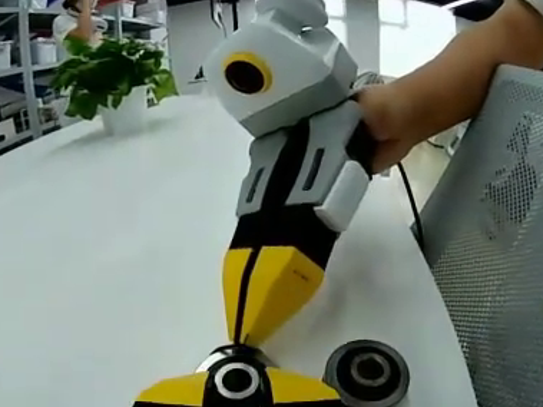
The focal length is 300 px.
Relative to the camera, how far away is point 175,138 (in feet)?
2.117

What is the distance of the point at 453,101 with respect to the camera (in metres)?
0.219

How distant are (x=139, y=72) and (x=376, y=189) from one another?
0.683 metres

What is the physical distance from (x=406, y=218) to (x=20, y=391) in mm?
359

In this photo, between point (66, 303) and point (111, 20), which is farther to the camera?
point (111, 20)

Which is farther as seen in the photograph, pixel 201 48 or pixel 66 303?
pixel 201 48

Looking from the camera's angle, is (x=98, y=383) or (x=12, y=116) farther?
(x=12, y=116)

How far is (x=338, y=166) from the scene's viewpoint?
140 mm

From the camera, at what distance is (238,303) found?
139 mm

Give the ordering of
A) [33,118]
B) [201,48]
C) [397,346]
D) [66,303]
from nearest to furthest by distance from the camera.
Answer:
[397,346] → [66,303] → [33,118] → [201,48]

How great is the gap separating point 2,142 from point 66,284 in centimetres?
239.8

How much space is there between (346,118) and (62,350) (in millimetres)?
217

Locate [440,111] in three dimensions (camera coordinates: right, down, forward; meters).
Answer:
(0.142, -0.081, 0.219)

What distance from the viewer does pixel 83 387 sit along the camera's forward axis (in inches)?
4.71

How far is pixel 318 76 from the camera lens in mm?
147

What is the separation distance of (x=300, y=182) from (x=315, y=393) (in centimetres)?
9.7

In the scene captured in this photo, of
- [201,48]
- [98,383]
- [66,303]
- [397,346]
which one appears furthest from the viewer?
[201,48]

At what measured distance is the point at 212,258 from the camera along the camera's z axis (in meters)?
0.235

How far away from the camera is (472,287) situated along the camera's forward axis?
0.622 feet

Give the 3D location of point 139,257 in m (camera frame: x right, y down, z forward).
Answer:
(-0.111, 0.044, 0.235)

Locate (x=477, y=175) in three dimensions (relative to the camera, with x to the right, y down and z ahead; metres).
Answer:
(0.181, -0.029, 0.222)

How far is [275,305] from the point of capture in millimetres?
130

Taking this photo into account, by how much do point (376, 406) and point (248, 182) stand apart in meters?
0.144
